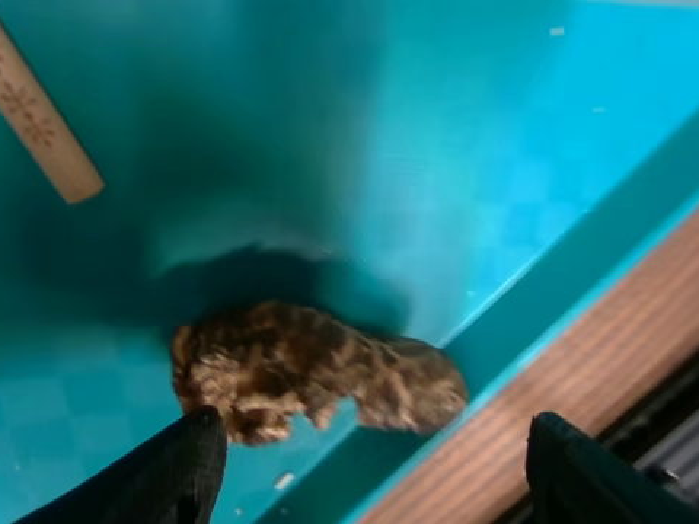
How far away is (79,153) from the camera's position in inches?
3.57

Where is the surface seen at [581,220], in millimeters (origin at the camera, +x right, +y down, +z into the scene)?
(69, -12, 137)

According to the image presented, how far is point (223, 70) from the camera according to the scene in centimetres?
9.4

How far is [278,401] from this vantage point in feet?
0.332

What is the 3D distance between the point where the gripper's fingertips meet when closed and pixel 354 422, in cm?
5.4

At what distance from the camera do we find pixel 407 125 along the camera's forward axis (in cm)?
11.0

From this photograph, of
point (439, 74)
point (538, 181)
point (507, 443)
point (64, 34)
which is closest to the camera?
point (64, 34)

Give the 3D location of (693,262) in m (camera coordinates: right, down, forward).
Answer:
(0.125, 0.000, 0.162)

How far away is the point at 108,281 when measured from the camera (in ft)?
0.342

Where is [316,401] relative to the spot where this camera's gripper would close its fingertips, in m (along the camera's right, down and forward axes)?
(-0.012, -0.004, 0.006)

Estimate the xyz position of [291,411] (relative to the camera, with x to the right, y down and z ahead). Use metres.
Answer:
(-0.012, 0.032, 0.103)

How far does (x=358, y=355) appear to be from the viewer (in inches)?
4.11

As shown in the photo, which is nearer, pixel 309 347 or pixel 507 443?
pixel 309 347

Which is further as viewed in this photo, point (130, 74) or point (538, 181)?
point (538, 181)

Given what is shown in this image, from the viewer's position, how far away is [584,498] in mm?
69

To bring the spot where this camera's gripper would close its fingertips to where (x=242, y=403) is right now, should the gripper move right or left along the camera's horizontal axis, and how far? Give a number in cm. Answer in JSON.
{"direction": "left", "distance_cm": 2.8}

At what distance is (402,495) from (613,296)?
0.103 m

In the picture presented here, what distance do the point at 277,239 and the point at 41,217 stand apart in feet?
0.152

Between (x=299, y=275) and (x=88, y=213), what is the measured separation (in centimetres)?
4.7

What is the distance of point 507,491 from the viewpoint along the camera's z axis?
188mm

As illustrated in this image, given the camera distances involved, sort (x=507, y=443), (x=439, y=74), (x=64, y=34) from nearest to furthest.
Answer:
(x=64, y=34)
(x=439, y=74)
(x=507, y=443)

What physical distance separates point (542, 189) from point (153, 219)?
0.326 ft

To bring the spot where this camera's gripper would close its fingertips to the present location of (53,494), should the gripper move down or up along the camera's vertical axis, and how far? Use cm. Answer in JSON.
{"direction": "down", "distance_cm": 2.5}

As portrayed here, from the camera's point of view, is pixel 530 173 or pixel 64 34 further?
pixel 530 173

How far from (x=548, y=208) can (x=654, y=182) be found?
33mm

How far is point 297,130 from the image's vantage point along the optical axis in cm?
10.3

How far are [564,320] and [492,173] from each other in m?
0.047
